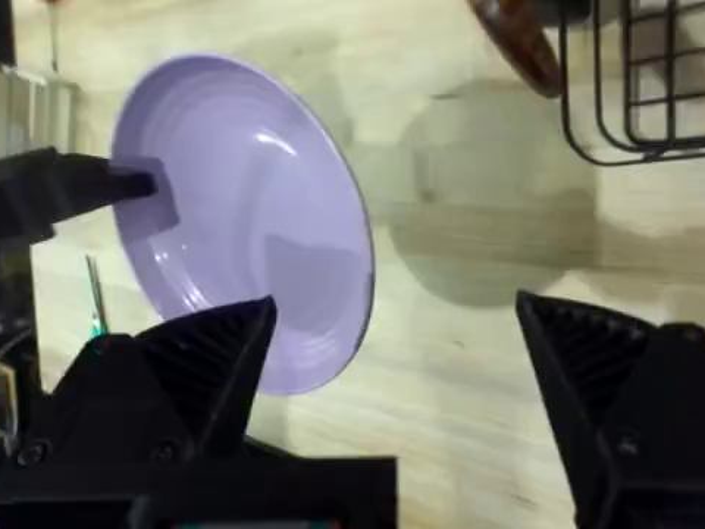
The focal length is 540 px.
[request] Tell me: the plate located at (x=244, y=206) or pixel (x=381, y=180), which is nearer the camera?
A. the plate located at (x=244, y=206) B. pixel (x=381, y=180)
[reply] A.
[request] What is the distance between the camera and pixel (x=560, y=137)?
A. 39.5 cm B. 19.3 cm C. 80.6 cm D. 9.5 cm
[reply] A.
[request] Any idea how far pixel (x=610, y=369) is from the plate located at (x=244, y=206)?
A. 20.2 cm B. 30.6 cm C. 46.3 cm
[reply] A.
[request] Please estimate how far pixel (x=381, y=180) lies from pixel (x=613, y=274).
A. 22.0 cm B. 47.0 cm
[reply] A.
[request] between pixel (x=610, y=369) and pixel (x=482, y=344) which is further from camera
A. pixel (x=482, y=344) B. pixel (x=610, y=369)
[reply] A.
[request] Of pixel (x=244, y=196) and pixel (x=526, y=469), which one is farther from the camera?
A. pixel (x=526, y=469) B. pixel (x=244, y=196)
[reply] A.
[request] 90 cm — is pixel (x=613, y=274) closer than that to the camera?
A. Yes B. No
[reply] A.
